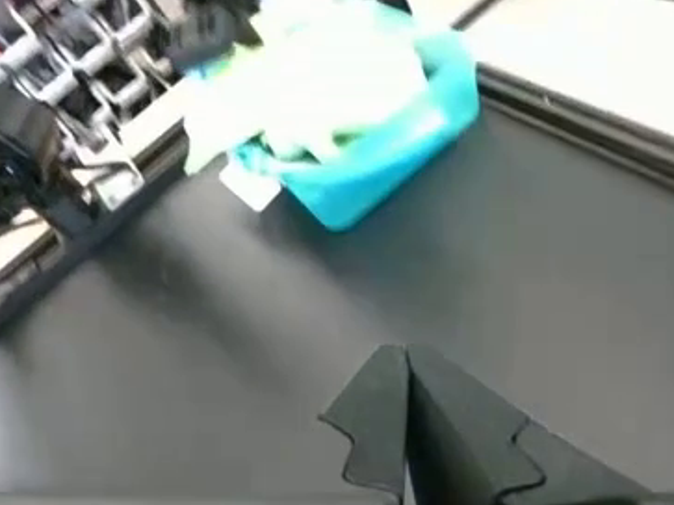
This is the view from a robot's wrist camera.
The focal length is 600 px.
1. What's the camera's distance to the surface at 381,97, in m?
0.486 m
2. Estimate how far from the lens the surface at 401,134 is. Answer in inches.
18.9 in
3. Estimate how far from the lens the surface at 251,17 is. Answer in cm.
53.0 cm
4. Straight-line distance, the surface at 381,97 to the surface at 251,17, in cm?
14.4 cm
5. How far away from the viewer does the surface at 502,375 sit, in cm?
36.8 cm
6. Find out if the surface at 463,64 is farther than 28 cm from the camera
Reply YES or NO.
YES
